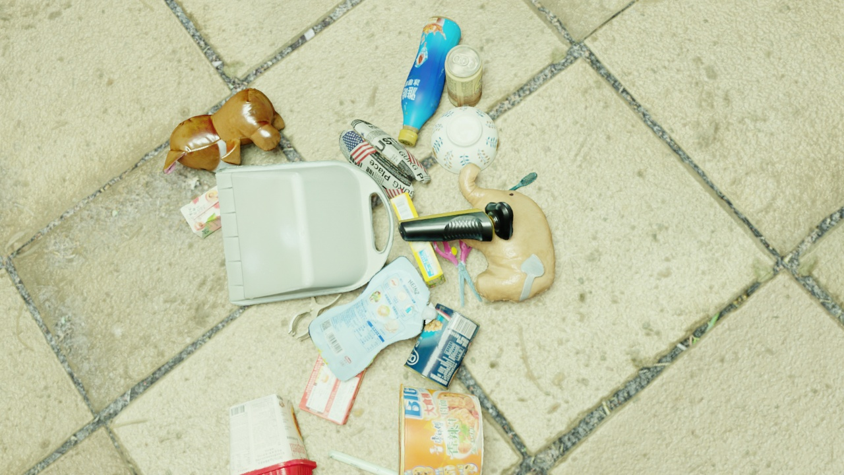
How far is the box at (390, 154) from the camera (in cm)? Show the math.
Opposite edges: (342, 132), (414, 194)
Actual span: about 15.5 cm
Span in the image = sqrt((414 - 342)^2 + (194 - 132)^2) = 95 px
Focal length: about 610 px
Distance = focal length * actual span / span in the image = 610 * 15.5 / 95 = 99.5 cm
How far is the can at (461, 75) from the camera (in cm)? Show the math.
Opposite edges: (463, 44), (463, 106)
Actual span: about 9.8 cm
Span in the image = 106 - 44 = 62 px
Distance = focal length * actual span / span in the image = 610 * 9.8 / 62 = 96.4 cm
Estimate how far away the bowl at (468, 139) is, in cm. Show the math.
Opposite edges: (430, 139), (498, 139)
Actual span: about 11.0 cm
Span in the image = 498 - 430 = 68 px
Distance = focal length * actual span / span in the image = 610 * 11.0 / 68 = 98.7 cm
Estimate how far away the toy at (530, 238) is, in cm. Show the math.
Opposite edges: (474, 163), (501, 301)
Actual span: about 21.6 cm
Span in the image = sqrt((501 - 474)^2 + (301 - 163)^2) = 141 px
Distance = focal length * actual span / span in the image = 610 * 21.6 / 141 = 93.4 cm
